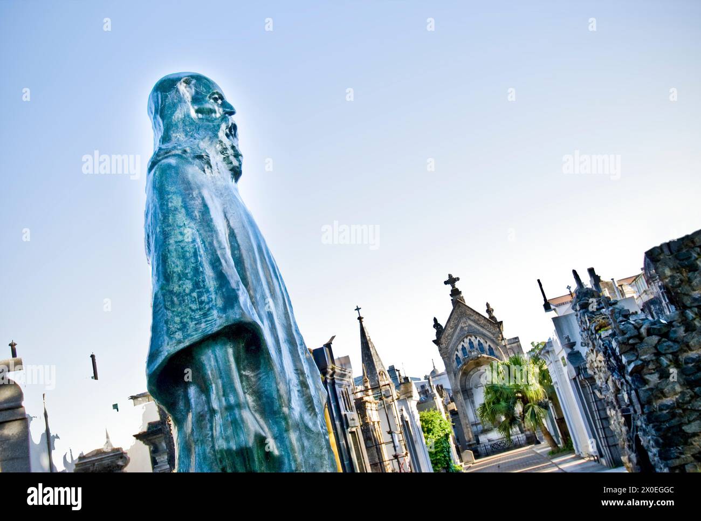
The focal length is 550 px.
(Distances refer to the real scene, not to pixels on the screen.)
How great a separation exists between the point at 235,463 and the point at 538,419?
3118 centimetres

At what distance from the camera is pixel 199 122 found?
11.0 feet

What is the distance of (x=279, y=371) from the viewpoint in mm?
2748

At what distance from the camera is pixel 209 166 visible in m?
3.16

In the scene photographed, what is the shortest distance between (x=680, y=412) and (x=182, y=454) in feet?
27.9

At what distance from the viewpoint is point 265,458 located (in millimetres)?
2514

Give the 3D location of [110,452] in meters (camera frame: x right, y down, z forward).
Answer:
(-3.11, 2.49, 7.15)

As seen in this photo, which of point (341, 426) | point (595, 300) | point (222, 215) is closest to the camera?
point (222, 215)

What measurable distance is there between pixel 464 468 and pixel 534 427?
38.5 feet

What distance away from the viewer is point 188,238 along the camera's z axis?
2.70 m

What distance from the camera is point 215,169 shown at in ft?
10.5

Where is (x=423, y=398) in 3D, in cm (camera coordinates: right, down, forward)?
(607, 1153, 4612)

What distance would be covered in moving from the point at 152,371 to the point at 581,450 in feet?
85.8

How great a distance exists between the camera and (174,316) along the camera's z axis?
250cm

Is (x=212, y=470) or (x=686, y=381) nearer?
(x=212, y=470)

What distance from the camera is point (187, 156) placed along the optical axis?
120 inches

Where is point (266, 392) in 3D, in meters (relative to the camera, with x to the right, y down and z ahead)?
(-0.41, 0.64, 2.67)

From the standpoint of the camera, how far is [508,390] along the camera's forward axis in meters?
32.0

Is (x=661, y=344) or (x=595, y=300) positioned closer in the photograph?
(x=661, y=344)

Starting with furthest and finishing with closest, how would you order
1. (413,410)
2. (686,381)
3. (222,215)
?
(413,410)
(686,381)
(222,215)

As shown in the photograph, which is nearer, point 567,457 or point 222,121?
point 222,121

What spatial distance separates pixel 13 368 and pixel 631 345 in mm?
8961
